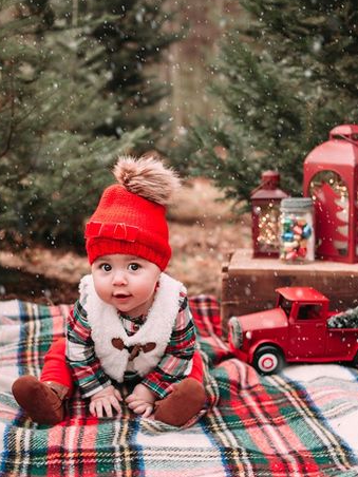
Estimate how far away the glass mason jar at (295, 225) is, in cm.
359.0
